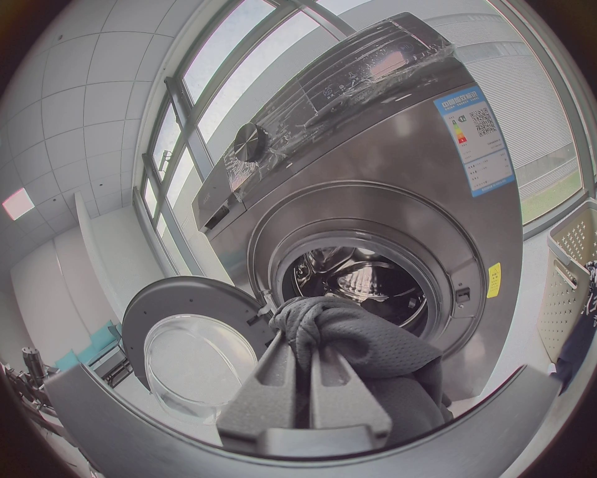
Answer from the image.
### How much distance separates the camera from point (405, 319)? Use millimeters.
Roughly 326 mm

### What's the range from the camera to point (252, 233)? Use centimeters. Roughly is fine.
Roughly 31 cm

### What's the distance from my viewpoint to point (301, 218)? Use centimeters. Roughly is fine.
Roughly 25 cm

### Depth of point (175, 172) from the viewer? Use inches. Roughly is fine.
Roughly 69 in

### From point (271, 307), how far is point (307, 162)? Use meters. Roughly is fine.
Roughly 0.34 m

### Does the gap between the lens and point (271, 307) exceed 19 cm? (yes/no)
Yes

